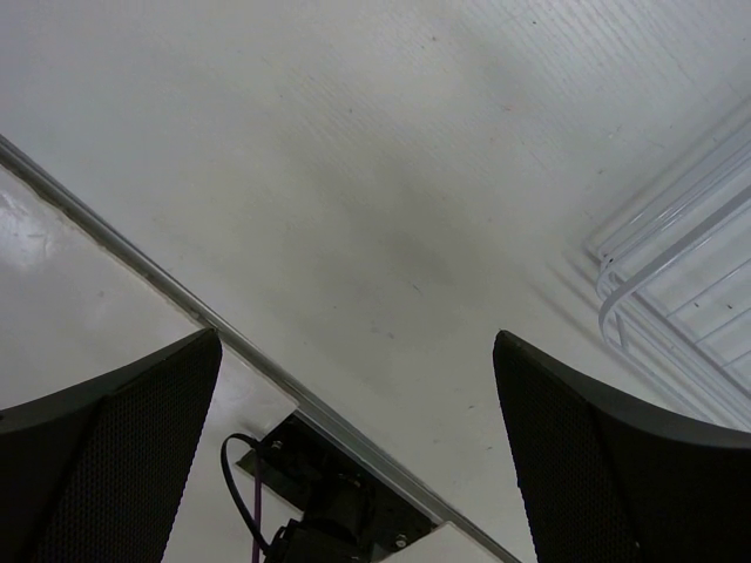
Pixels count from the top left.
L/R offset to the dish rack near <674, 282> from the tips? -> Best guess: 22.3 cm right.
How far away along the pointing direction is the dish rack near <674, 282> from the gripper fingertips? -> 13.4 cm from the fingertips.
